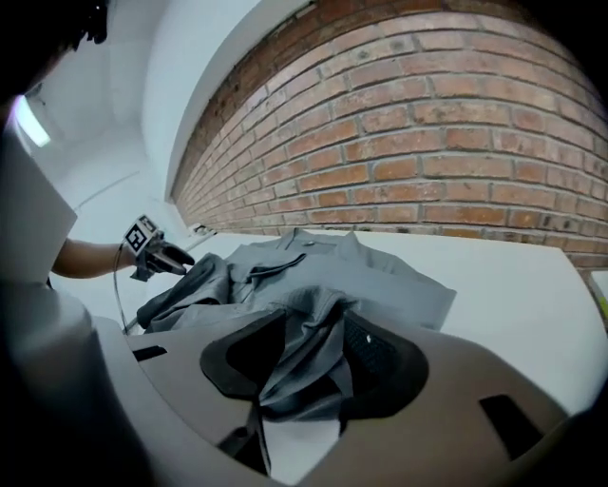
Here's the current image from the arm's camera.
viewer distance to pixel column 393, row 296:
17.4 cm
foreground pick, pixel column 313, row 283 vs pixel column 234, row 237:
Pixel column 313, row 283
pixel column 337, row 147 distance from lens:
34.0 cm
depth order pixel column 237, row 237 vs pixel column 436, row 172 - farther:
Pixel column 237, row 237
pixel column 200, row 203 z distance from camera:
106.0 cm
